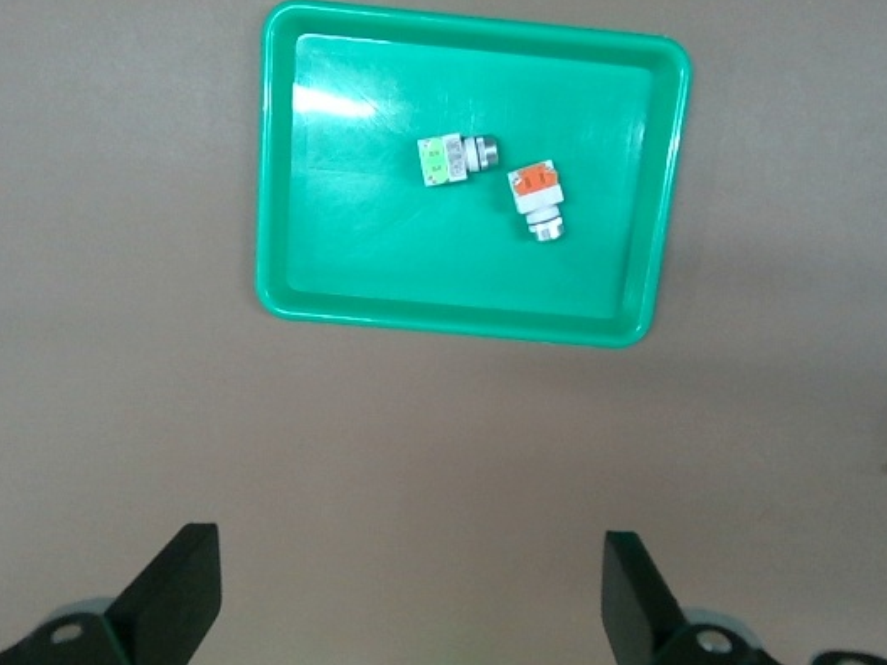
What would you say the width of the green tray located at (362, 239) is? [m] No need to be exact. around 0.34 metres
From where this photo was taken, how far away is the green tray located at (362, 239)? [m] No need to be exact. around 0.56 metres
